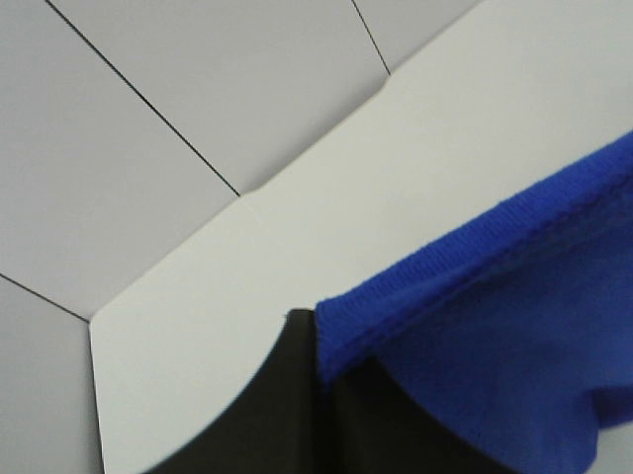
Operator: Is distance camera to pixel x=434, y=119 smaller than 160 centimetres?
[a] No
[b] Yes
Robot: [b] Yes
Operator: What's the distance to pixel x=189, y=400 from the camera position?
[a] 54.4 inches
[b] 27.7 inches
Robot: [b] 27.7 inches
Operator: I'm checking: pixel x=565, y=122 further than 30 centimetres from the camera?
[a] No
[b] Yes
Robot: [b] Yes
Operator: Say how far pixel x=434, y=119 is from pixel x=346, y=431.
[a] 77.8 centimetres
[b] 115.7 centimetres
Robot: [a] 77.8 centimetres
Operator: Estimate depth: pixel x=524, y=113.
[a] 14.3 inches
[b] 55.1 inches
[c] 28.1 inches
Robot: [c] 28.1 inches
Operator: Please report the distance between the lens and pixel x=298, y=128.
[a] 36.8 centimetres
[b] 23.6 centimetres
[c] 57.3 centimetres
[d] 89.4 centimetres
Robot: [d] 89.4 centimetres
